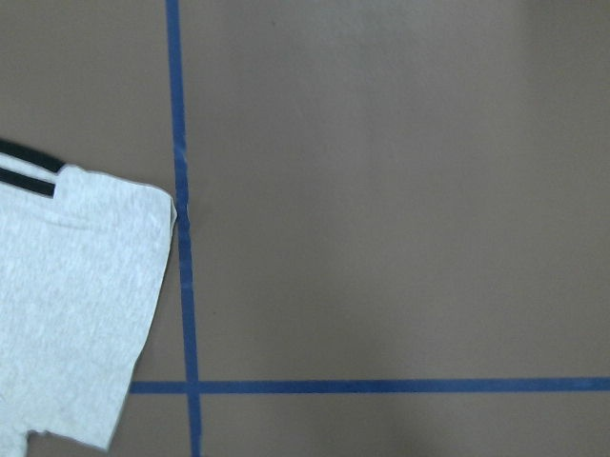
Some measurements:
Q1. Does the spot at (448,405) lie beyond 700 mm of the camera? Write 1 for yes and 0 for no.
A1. 0

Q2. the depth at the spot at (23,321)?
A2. Around 346 mm

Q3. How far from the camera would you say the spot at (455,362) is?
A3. Around 317 mm

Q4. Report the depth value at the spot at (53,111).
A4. Around 343 mm

